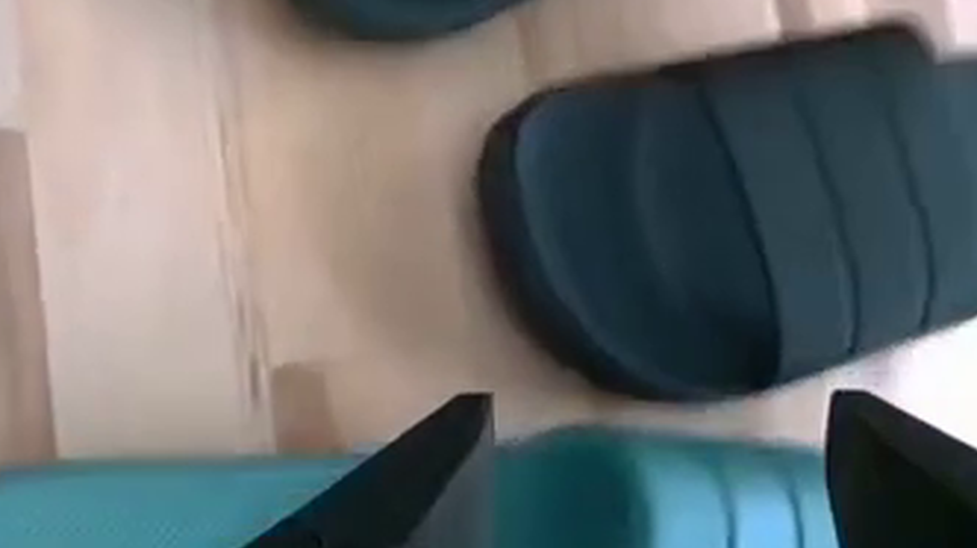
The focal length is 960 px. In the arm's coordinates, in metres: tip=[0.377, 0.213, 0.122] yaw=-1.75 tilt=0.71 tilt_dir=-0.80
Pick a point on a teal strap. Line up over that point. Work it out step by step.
Teal strap: at (651, 531)
Going straight down, the gripper lands at: (376, 444)
Error right in the image ≈ 0.038 m
Error up in the image ≈ -0.018 m
Image right, in the arm's axes = (cos(yaw), sin(yaw)) = (cos(-1.75), sin(-1.75)) = (-0.178, -0.984)
Image up, in the arm's axes = (-sin(yaw), cos(yaw)) = (0.984, -0.178)
Move = error right × image right + error up × image up = 0.038 × (-0.178, -0.984) + (-0.018) × (0.984, -0.178) = (-0.024, -0.034) m
Target = tip + move = (0.377, 0.213) + (-0.024, -0.034) = (0.353, 0.179) m
Length of the move = √((-0.024)² + (-0.034)²) = 0.042 m
Lined up already (within 0.02 m)? 0.042 ≥ 0.02, so no
